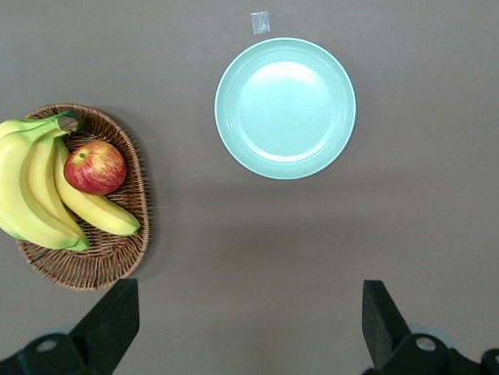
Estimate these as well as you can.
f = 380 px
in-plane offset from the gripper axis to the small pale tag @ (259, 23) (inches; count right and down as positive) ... [-0.5, -7.9]
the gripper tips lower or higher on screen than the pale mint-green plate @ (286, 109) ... lower
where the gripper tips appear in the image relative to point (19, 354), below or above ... above
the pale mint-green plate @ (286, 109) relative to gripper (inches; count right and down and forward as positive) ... [+1.0, -3.1, +15.5]
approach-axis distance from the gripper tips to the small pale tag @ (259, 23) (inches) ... 15.5
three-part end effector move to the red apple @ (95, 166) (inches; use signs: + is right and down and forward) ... [-9.2, +0.0, +13.7]
